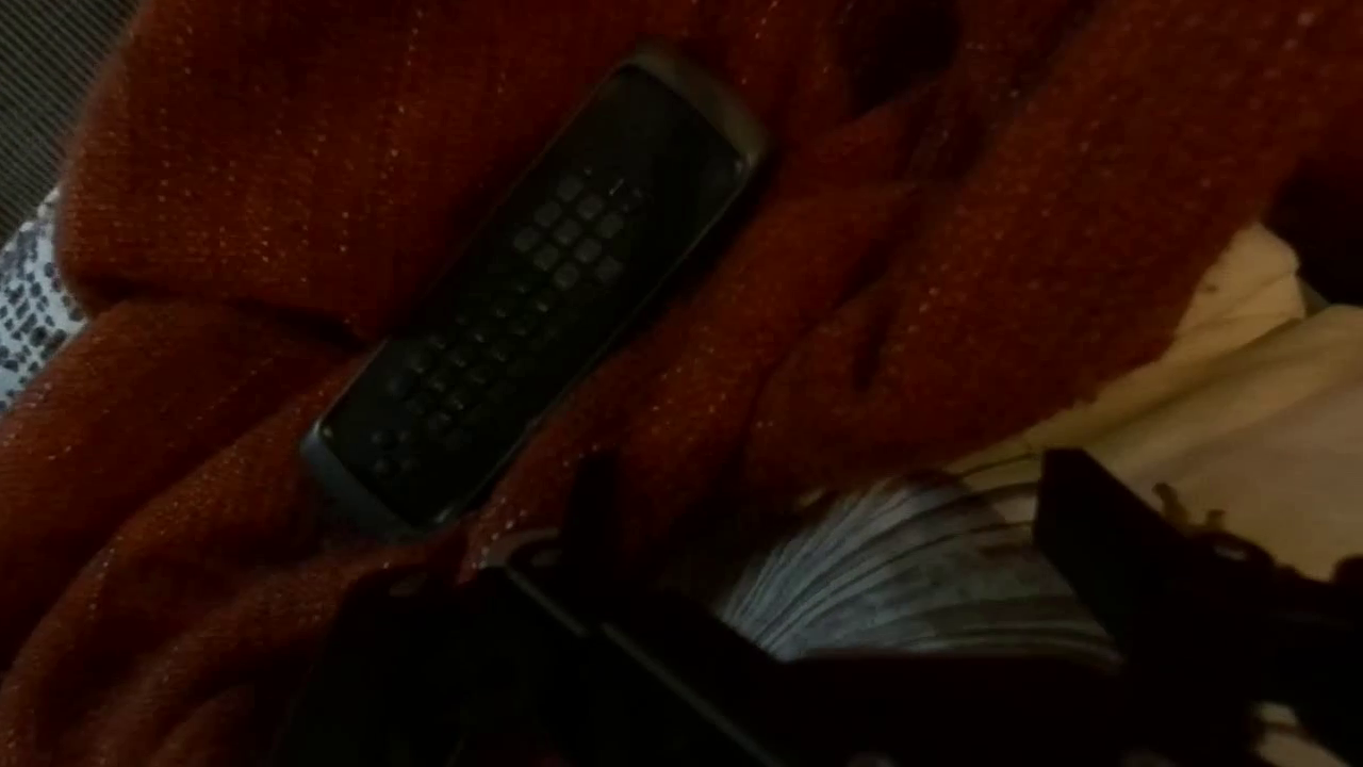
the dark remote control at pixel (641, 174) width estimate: 2 inches.
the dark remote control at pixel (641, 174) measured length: 6 inches.
